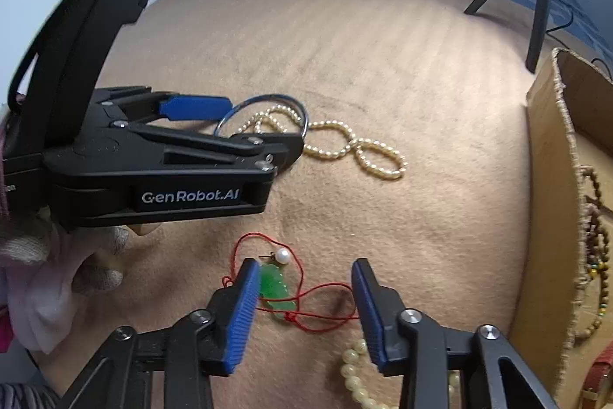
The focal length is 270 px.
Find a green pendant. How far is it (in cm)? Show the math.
Pixel: (273, 287)
Endpoints: (262, 265), (283, 310)
Apparent size = sqrt((283 - 262)^2 + (310 - 265)^2) = 50 px
True size ≈ 2.6 cm
Depth = focal length * true size / apparent size = 270 * 2.6 / 50 = 14.0 cm
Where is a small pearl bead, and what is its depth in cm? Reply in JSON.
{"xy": [361, 394], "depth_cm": 10.2}
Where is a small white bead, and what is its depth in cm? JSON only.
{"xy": [351, 356], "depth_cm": 11.1}
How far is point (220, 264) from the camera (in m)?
0.14
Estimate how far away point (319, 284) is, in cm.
13.3
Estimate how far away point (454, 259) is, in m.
0.13
